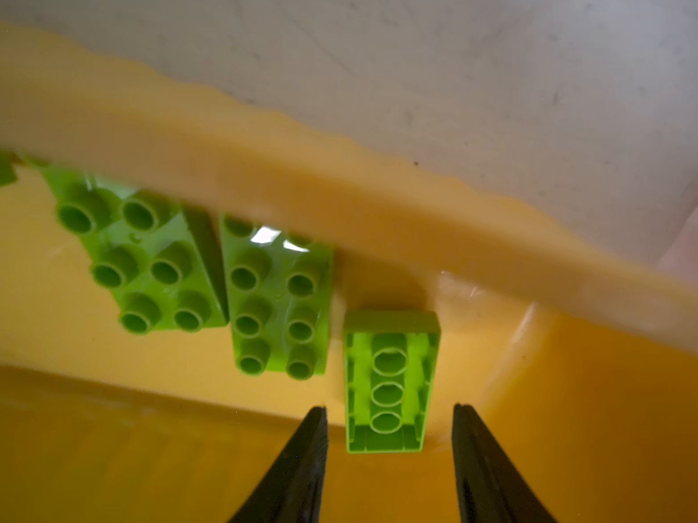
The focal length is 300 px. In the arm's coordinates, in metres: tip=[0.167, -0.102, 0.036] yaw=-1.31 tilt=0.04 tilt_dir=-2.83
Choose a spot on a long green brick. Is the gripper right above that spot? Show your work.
Long green brick: at (391, 339)
Spot straight below the gripper: (390, 387)
Gap right in the picture ≈ 0.000 m
Gap up in the picture ≈ 0.020 m
Picture right, in the arm's axes = (cos(yaw), sin(yaw)) = (cos(-1.31), sin(-1.31)) = (0.258, -0.966)
Picture up, in the arm's axes = (-sin(yaw), cos(yaw)) = (0.966, 0.258)
Move = gap right · picture right + gap up · picture up = 0.000 · (0.258, -0.966) + 0.020 · (0.966, 0.258) = (0.019, 0.005) m
Target = tip + move = (0.167, -0.102) + (0.019, 0.005) = (0.186, -0.097) m
Distance to move = √(0.019² + 0.005²) = 0.01965 m
Lined up (within 0.02 m)? 0.01965 < 0.02, so yes
